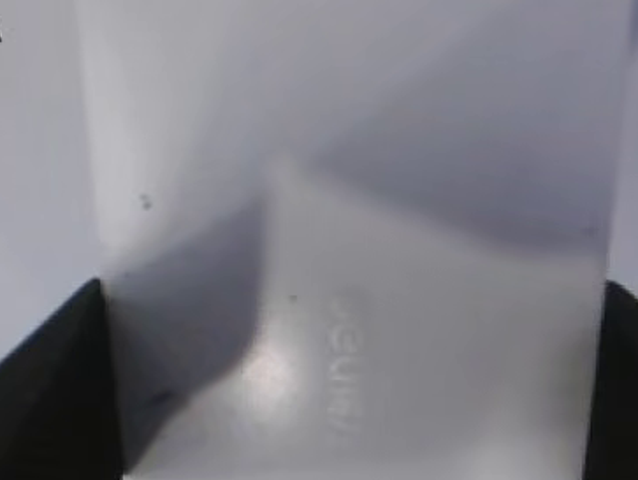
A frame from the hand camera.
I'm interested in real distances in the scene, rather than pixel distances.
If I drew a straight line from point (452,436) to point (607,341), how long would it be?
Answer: 0.9 inches
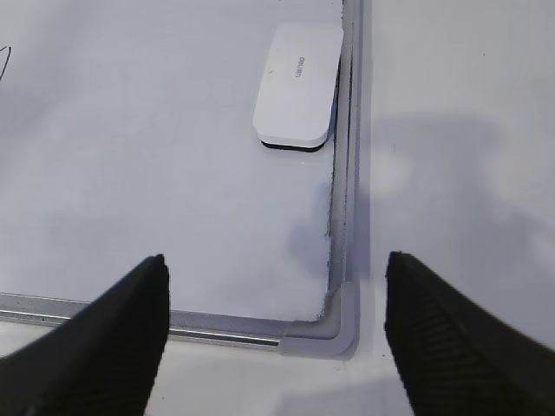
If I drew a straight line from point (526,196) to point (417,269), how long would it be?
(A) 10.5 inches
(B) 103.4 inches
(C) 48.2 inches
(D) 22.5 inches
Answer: (A)
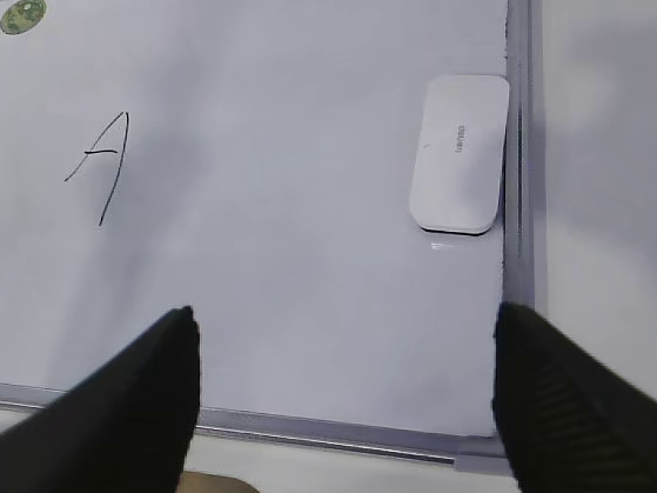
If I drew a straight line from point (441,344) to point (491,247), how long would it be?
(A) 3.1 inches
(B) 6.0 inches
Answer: (A)
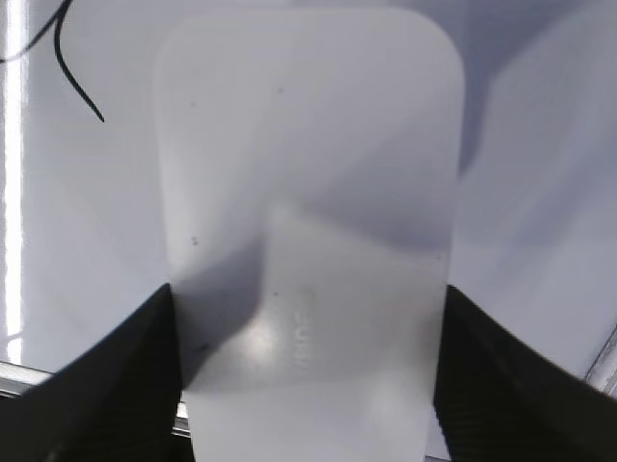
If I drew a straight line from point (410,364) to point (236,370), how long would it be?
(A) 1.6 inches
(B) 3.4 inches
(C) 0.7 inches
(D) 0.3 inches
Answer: (A)
